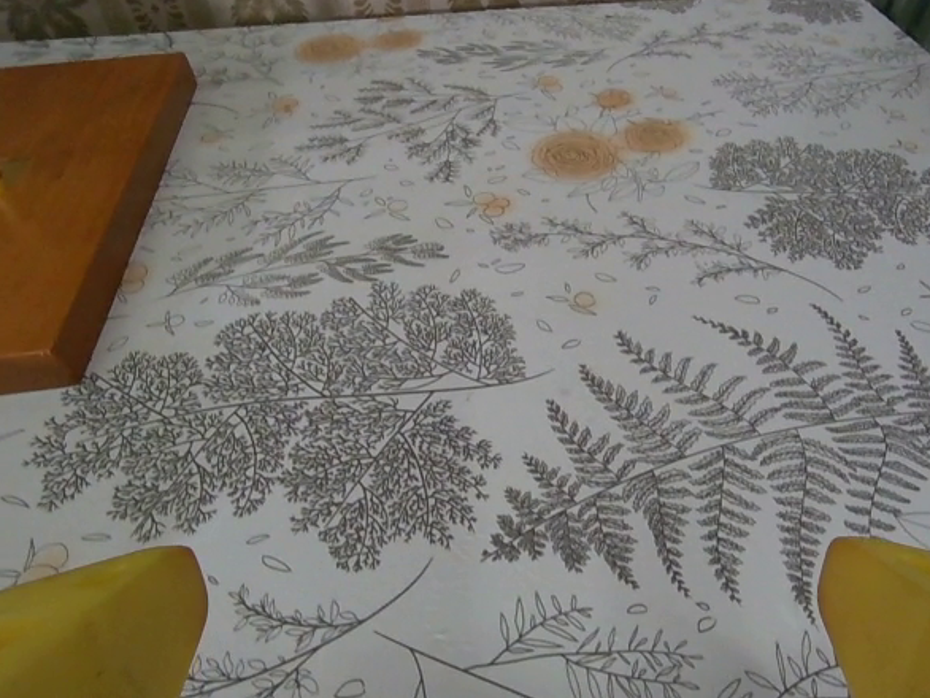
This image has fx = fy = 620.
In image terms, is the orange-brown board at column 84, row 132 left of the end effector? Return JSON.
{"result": true}
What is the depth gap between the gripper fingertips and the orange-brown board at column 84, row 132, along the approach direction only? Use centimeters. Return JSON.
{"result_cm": 22.3}
